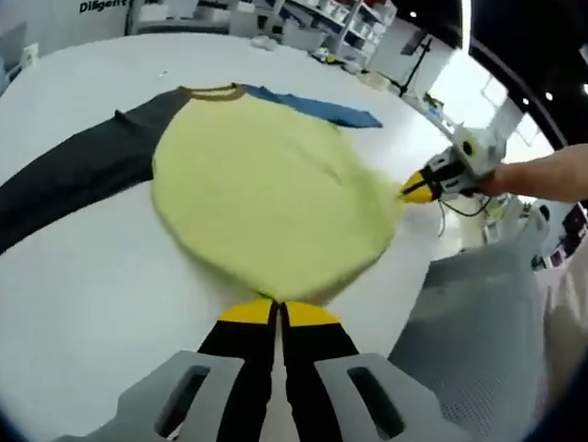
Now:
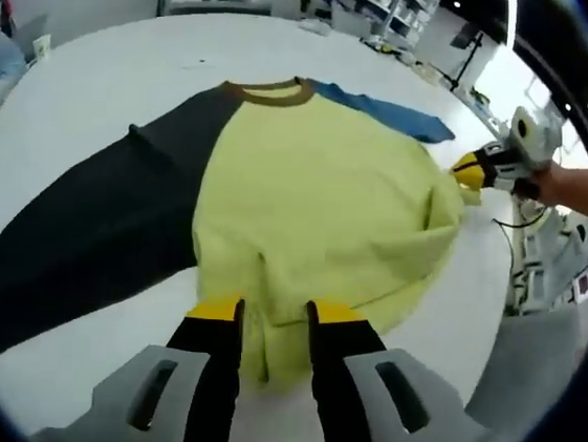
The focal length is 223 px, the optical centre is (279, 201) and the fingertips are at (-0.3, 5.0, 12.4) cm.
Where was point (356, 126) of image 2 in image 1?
[280, 115]
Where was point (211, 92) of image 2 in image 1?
[168, 93]
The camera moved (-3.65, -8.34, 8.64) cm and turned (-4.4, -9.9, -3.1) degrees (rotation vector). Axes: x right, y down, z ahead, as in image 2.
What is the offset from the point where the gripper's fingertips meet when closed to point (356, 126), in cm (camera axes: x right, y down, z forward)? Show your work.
Same point in image 1: (280, 115)
Lens distortion: too large to triangulate
Depth by eye ≈ 27.4 cm
Right of the camera ≈ 10.4 cm
Down from the camera ≈ -10.0 cm
From the fingertips = (right, down, depth) − fingertips = (10.4, -10.0, 27.4) − (-0.3, 5.0, 12.4) = (10.7, -15.0, 15.0) cm
Is that point where the fingertips would close? no
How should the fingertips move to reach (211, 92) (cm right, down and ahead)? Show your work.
Same point in image 1: (168, 93)
Lens distortion: too large to triangulate
Depth by eye ≈ 23.4 cm
Right of the camera ≈ -8.1 cm
Down from the camera ≈ -12.8 cm
From the fingertips = (right, down, depth) − fingertips = (-8.1, -12.8, 23.4) − (-0.3, 5.0, 12.4) = (-7.8, -17.8, 11.0) cm
Is that point where the fingertips would close? no
